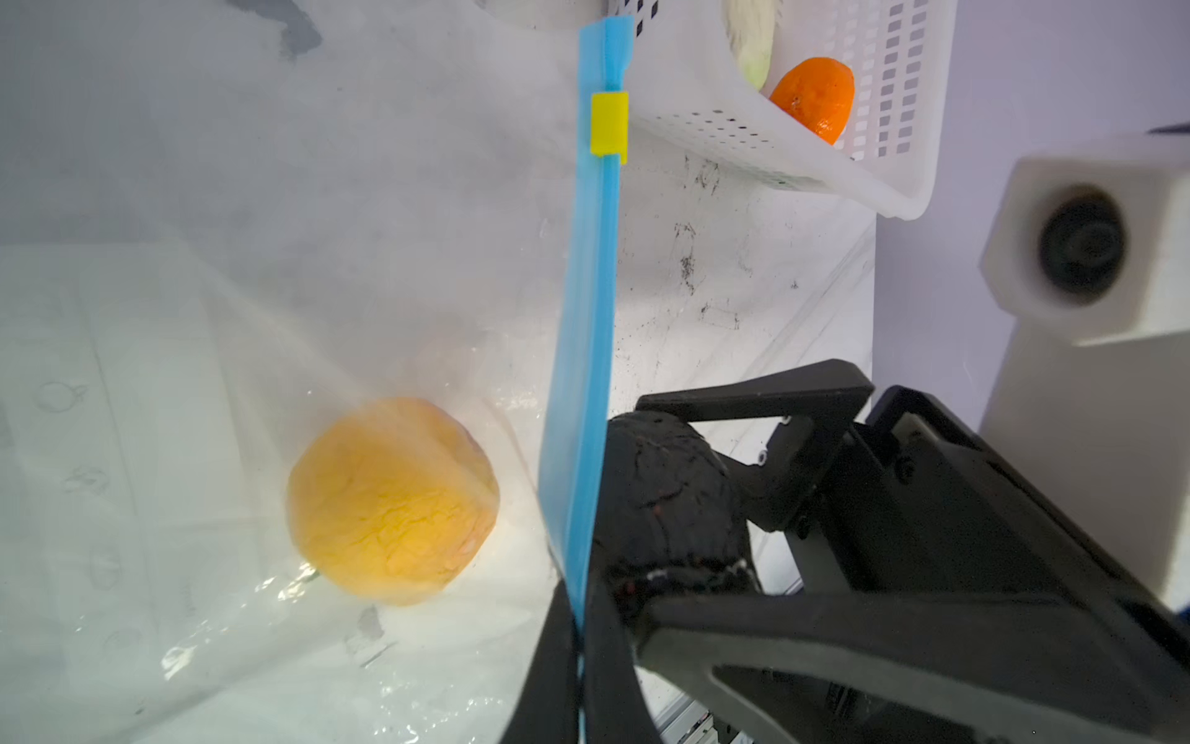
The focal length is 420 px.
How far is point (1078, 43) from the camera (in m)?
0.40
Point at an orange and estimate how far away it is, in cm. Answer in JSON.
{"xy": [815, 88], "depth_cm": 29.6}
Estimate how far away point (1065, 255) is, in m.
0.09
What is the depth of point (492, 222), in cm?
21.7
